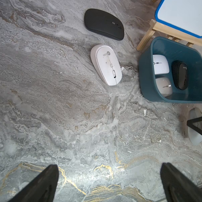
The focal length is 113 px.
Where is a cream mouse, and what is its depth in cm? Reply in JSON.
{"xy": [164, 86], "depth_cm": 32.8}
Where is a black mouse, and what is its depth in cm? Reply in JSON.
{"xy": [180, 75], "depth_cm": 37.2}
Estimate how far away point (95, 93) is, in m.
0.263
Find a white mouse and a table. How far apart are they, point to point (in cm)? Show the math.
White mouse: pixel (160, 64), depth ≈ 33.1 cm
Table: pixel (38, 104), depth ≈ 21.4 cm
Offset across the image ≈ 30.3 cm
Depth offset = 33.1 − 21.4 = 11.7 cm
Distance = √(offset across the image² + depth offset²) = √(30.3² + 11.7²) = 32.5 cm
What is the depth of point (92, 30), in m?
0.276
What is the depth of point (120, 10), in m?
0.334
